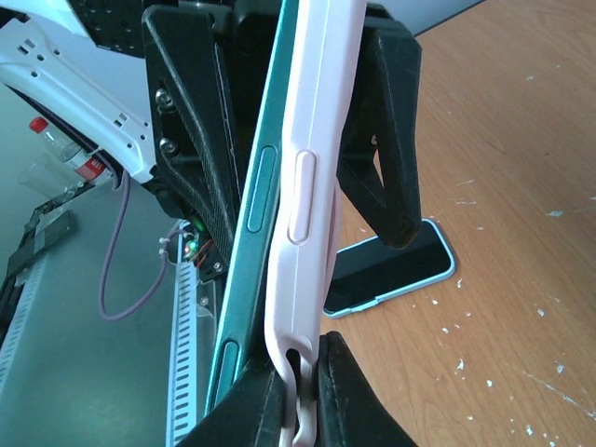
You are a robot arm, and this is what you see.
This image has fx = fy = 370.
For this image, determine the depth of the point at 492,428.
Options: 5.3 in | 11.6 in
11.6 in
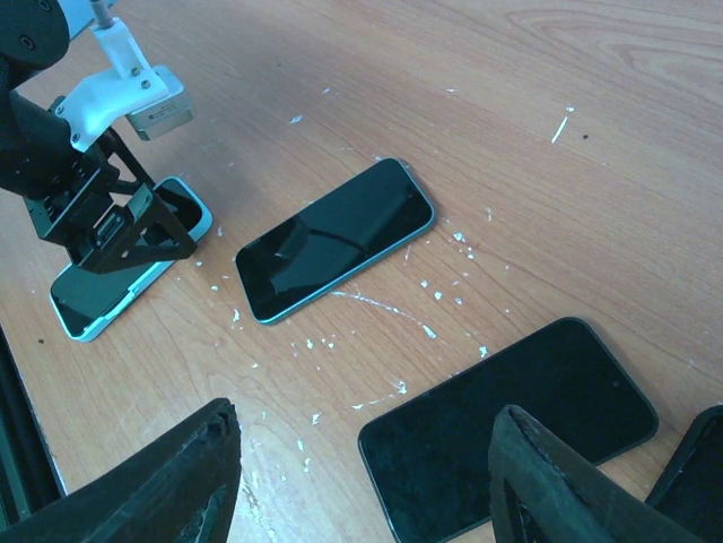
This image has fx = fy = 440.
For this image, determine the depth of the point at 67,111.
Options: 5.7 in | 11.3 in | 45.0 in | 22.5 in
11.3 in
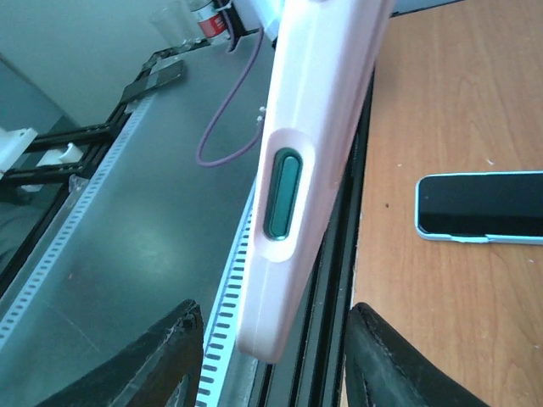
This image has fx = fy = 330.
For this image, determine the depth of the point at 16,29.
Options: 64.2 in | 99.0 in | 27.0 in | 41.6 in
41.6 in
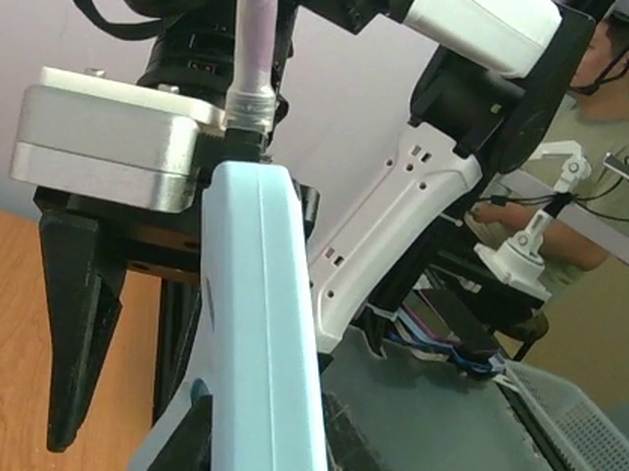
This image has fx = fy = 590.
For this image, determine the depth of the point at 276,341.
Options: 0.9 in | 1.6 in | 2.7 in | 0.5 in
2.7 in
